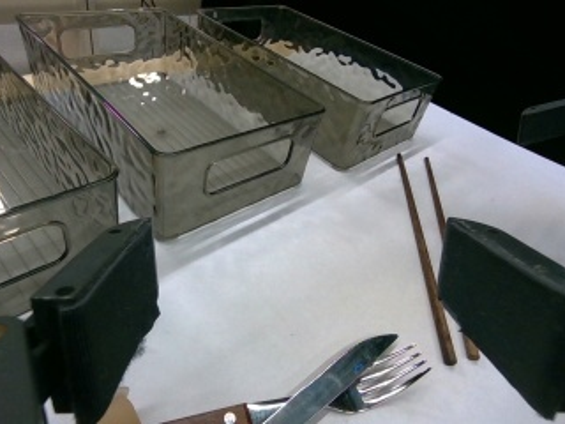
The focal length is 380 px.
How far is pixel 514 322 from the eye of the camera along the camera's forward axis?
0.250 feet

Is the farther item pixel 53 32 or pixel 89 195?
pixel 53 32

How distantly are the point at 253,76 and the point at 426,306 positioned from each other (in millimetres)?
248

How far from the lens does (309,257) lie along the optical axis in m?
0.291

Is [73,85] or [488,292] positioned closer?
[488,292]

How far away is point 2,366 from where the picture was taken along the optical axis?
4.9 cm

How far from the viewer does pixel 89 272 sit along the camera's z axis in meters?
0.066

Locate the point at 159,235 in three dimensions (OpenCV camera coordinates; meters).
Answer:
(-0.088, 0.017, 0.269)

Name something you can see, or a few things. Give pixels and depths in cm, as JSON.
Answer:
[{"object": "steel fork", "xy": [389, 375], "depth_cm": 23.2}]

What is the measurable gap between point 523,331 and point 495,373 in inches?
8.32

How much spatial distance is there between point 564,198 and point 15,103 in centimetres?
55.2

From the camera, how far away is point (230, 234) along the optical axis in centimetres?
29.2

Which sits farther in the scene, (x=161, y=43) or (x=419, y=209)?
(x=161, y=43)

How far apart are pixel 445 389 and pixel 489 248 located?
0.187 meters

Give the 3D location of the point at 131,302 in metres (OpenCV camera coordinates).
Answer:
(-0.031, 0.019, 0.078)

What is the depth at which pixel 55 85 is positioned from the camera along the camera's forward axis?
321mm

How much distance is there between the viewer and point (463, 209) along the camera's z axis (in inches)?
15.04

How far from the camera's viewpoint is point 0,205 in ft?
0.863
